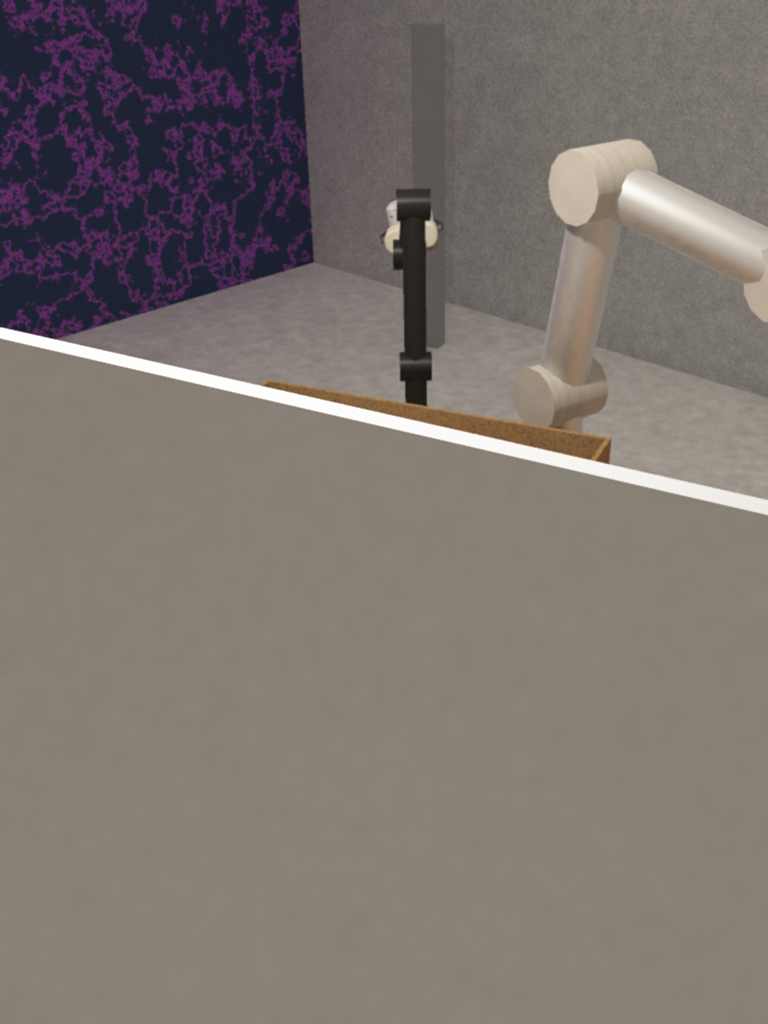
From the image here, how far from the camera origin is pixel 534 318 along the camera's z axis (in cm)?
516.8

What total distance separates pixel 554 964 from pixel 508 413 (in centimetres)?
343.1

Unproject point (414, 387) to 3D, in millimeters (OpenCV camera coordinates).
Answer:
(54, -220, 1981)

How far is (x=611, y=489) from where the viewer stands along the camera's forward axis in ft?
2.610

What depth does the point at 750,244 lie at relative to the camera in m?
1.542

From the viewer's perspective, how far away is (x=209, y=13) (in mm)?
5214

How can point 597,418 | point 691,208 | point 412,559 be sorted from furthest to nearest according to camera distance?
1. point 597,418
2. point 691,208
3. point 412,559

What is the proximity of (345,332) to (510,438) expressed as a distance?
11.652 feet

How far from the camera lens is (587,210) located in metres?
1.591

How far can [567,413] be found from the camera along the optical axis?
1.811 meters

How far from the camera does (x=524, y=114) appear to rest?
188.77 inches

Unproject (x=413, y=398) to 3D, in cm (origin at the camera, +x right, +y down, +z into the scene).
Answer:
(5.2, -20.2, 199.2)

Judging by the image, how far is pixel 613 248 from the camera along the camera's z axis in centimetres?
166.5

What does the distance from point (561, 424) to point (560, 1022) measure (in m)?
0.991

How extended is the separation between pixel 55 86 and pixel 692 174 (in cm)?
270.1

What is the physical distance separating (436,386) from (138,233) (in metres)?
1.762

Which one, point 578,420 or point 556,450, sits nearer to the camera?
point 556,450

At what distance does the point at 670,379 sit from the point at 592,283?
10.068 ft

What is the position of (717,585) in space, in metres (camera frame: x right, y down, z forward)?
(0.234, 0.052, 0.785)

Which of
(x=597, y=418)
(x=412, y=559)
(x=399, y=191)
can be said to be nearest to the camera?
(x=412, y=559)

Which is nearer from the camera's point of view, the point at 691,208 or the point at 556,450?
the point at 691,208

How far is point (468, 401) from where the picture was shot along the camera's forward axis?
4.484m

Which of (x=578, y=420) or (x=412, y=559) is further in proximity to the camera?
(x=578, y=420)
